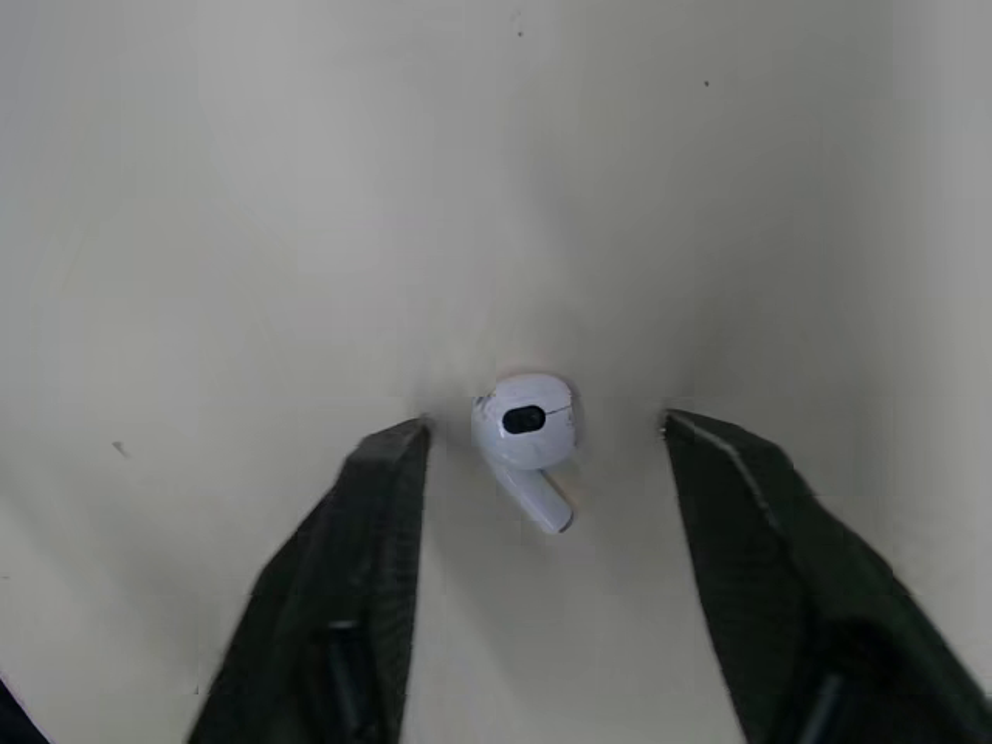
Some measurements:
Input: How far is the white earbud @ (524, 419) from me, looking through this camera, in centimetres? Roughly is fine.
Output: Maybe 10 centimetres.
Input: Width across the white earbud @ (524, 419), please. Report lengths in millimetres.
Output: About 15 millimetres across.
